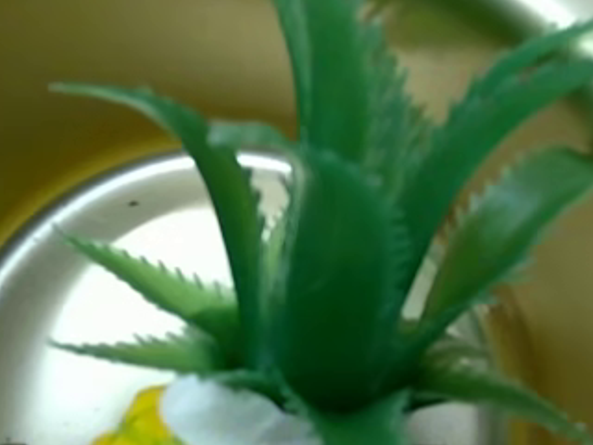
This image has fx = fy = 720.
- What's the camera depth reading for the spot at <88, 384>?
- 6 inches
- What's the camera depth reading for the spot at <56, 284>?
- 6 inches
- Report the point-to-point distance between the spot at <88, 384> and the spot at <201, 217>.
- 2 inches
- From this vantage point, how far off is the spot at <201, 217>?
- 6 inches
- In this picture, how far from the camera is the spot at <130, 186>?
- 6 inches
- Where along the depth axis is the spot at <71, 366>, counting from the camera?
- 6 inches
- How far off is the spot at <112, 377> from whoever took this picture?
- 6 inches
